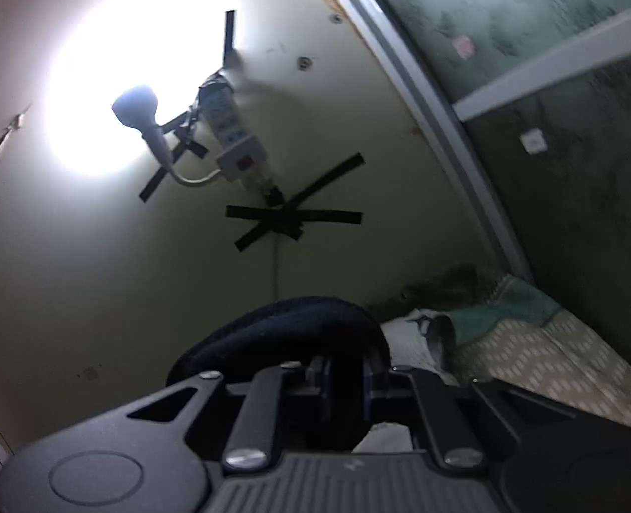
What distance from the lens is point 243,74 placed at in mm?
484

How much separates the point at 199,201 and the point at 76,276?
27.6cm

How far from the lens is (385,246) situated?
51.5 centimetres

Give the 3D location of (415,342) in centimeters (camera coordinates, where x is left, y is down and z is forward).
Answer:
(-10.1, 8.7, 35.7)

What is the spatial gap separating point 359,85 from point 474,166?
7.96 inches

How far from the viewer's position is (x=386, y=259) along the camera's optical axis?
51.8 centimetres

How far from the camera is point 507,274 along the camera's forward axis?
465 millimetres

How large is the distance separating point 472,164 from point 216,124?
33.8cm

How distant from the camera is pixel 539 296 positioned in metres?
0.396

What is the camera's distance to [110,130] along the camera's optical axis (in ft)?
1.651

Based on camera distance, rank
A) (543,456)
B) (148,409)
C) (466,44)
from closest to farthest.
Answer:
(543,456), (148,409), (466,44)

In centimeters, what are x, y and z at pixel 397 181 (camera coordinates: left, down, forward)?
(-11.5, -10.7, 50.3)

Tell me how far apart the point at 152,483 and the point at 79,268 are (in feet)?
2.048

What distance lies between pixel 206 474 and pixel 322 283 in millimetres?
475

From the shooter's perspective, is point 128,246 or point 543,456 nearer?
point 543,456

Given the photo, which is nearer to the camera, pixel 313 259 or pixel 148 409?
pixel 148 409

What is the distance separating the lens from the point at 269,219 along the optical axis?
51.0 cm

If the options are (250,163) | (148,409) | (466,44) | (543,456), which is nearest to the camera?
(543,456)

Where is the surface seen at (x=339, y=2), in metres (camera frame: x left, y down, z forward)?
(-0.025, -0.383, 0.456)

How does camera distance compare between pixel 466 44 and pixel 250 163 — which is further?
pixel 250 163

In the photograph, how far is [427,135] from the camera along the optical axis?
1.570 feet

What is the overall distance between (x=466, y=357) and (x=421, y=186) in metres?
0.249

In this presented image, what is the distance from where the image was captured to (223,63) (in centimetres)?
48.2
